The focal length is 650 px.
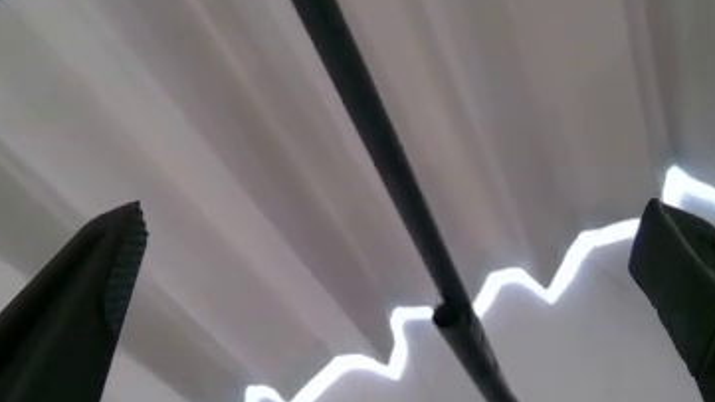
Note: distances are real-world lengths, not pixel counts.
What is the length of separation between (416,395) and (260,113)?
25.09 inches

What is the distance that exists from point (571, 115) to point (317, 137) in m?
0.431

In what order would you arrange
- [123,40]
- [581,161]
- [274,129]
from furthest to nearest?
[581,161]
[274,129]
[123,40]

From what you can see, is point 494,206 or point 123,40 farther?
point 494,206

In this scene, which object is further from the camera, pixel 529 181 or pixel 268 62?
pixel 529 181

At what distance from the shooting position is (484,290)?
1.320 m

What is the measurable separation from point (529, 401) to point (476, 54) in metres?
0.630

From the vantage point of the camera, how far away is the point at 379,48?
938 mm

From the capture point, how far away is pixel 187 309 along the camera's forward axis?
3.689 ft

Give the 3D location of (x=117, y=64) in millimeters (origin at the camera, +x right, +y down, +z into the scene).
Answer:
(-307, -174, 829)

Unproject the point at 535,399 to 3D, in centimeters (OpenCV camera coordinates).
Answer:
(32.4, 36.3, 117.3)

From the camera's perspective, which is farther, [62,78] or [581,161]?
[581,161]

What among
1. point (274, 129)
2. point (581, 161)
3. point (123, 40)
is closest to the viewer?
point (123, 40)

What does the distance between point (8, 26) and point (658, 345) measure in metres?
1.129

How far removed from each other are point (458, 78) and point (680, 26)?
37.0cm

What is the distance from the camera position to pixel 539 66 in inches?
40.38

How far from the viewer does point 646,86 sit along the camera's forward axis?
3.624ft

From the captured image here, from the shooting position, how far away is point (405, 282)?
4.214 ft

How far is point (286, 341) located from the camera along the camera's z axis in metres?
1.253

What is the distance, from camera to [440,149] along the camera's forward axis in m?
1.088

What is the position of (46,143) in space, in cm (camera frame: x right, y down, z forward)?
(-42.0, -7.7, 86.4)

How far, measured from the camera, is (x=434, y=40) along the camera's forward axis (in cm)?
94.9

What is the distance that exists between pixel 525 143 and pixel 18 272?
2.744 feet
